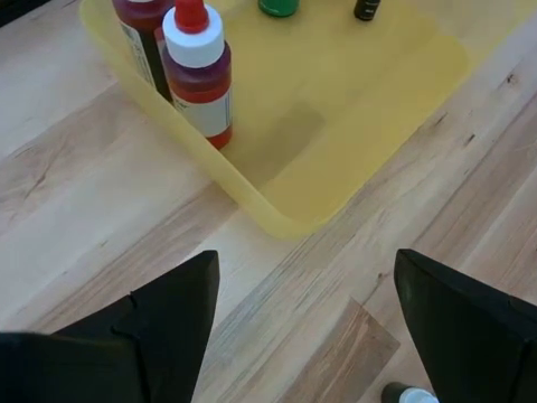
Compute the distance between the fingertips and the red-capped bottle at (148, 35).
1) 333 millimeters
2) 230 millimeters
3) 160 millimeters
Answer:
3) 160 millimeters
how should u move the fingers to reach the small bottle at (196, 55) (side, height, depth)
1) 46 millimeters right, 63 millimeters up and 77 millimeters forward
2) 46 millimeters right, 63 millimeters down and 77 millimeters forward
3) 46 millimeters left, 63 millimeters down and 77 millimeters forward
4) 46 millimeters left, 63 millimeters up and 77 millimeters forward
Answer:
4) 46 millimeters left, 63 millimeters up and 77 millimeters forward
